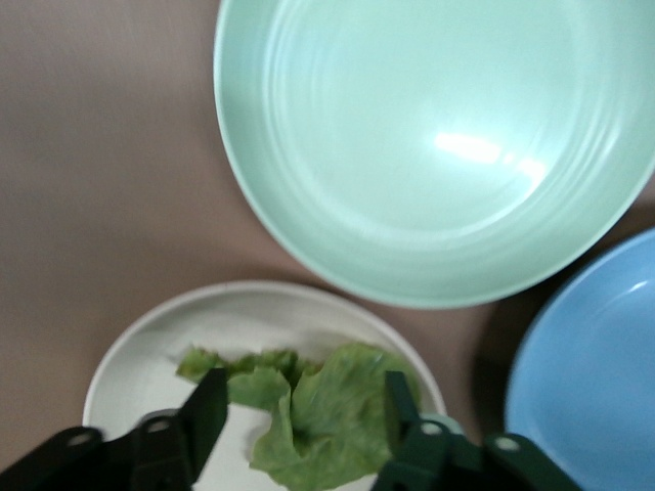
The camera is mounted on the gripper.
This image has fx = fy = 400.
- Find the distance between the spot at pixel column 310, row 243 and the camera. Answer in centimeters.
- roughly 19.0 centimeters
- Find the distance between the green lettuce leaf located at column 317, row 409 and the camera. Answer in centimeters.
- roughly 21.9 centimeters
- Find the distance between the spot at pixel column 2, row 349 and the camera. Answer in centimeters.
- roughly 22.8 centimeters
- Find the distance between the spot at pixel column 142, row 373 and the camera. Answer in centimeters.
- roughly 21.8 centimeters
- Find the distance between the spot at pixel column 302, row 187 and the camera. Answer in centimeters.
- roughly 19.0 centimeters
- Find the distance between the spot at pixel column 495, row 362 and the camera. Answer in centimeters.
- roughly 22.7 centimeters
